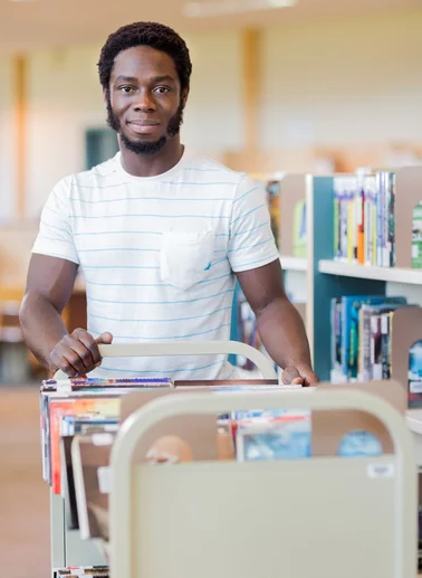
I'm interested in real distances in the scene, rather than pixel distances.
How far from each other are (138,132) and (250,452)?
0.91 meters

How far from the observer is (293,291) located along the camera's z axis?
15.3 feet

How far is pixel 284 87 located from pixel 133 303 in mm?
8332

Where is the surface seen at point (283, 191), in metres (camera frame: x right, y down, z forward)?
(0.28, -0.38, 4.43)

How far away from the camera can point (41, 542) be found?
15.1 feet

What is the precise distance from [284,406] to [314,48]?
896cm

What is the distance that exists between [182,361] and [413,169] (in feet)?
4.14

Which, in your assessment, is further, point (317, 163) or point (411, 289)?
point (317, 163)

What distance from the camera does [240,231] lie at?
2431mm

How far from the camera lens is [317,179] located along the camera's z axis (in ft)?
12.9

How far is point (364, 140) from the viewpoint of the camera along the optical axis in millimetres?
9824

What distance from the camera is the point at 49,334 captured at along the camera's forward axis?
2350 mm

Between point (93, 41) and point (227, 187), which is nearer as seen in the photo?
point (227, 187)

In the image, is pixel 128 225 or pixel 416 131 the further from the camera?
pixel 416 131

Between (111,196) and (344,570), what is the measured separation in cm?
107

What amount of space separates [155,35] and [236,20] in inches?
311

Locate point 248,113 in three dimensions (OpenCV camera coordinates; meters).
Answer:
(0.35, -1.65, 10.71)

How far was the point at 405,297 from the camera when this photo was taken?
151 inches

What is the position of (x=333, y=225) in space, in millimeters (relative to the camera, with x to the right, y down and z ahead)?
(427, -222, 3957)

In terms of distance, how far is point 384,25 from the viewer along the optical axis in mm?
9694

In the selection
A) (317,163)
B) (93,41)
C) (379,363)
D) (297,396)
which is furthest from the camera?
(93,41)

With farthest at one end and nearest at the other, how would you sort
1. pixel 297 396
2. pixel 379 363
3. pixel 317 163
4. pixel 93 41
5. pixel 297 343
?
1. pixel 93 41
2. pixel 317 163
3. pixel 379 363
4. pixel 297 343
5. pixel 297 396

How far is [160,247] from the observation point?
7.84 feet
